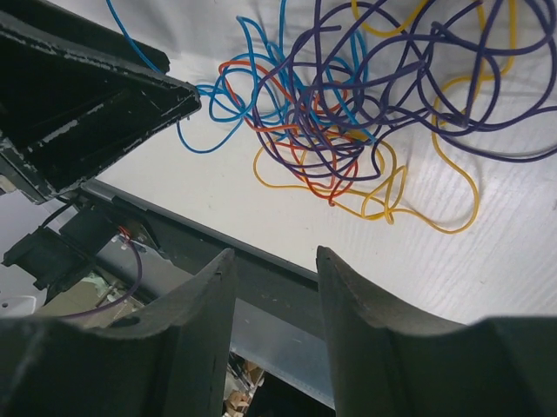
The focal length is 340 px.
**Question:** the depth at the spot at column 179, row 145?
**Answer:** about 0.292 metres

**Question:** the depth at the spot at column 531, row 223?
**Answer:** about 0.179 metres

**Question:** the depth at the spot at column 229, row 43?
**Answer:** about 0.191 metres

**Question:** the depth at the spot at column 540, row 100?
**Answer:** about 0.136 metres

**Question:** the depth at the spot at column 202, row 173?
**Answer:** about 0.307 metres

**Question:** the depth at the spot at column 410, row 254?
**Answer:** about 0.247 metres

